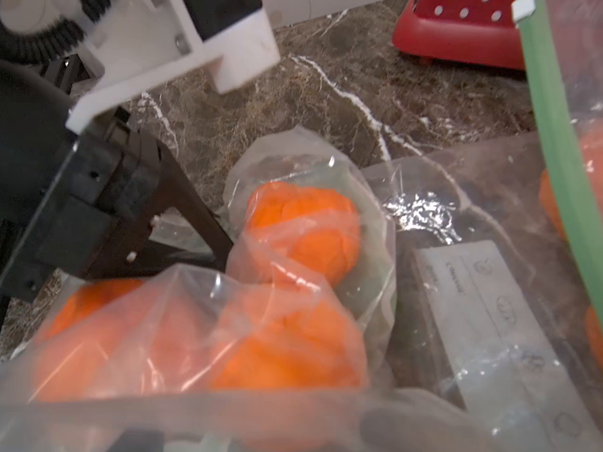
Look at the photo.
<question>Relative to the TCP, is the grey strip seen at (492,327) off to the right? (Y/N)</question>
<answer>Y</answer>
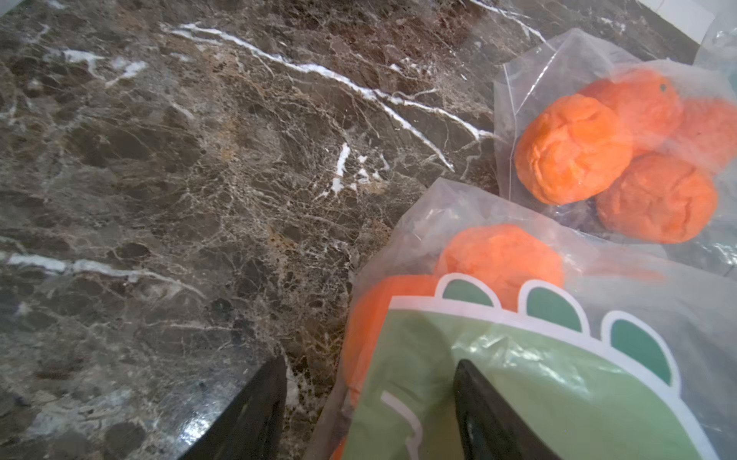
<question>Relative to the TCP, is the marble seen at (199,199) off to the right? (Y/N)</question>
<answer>N</answer>
